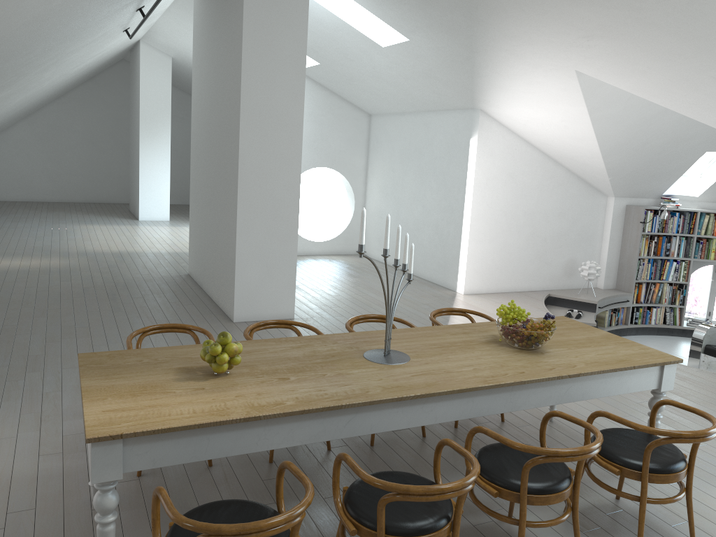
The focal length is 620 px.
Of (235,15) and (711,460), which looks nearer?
(711,460)

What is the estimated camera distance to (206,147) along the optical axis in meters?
7.93

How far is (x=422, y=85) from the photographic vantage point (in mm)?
8626

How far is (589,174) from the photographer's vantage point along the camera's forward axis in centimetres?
916

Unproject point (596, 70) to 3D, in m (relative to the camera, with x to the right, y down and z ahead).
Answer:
(2.30, -1.73, 5.98)

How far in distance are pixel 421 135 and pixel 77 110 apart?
11858 mm

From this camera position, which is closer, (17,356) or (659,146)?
(17,356)

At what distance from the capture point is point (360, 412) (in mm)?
2890

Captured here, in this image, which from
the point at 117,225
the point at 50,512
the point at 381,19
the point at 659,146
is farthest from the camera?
the point at 117,225

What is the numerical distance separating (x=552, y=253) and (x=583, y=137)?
2.23 metres

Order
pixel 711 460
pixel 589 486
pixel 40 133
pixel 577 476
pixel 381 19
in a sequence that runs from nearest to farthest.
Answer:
pixel 577 476, pixel 589 486, pixel 711 460, pixel 381 19, pixel 40 133

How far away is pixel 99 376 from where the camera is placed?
9.65 ft

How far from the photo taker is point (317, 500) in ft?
11.3

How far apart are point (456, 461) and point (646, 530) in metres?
1.14

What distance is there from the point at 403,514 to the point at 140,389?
50.6 inches

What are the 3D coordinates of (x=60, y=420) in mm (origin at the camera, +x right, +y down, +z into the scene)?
(-2023, 1160, 4214)

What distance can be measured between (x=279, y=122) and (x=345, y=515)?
15.9ft

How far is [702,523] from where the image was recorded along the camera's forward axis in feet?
11.3

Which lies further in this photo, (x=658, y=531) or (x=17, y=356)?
(x=17, y=356)

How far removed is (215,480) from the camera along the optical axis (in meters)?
3.58

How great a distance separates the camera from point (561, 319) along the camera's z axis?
4581 millimetres

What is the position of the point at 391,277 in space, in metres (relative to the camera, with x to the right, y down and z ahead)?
(0.54, 0.43, 9.83)

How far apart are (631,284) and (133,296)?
7370 mm
